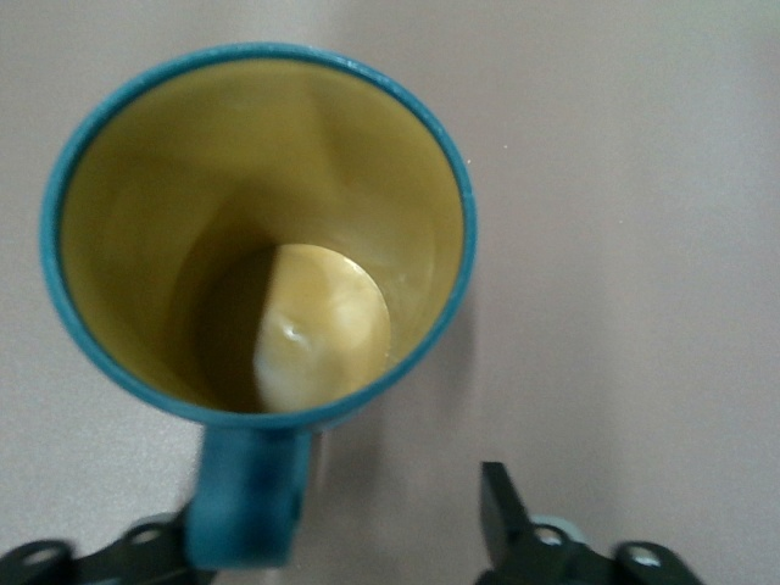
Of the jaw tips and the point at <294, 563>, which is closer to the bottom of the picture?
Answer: the point at <294, 563>
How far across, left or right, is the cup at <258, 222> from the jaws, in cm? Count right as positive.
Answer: -3.6
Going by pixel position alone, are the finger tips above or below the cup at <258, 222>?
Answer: below
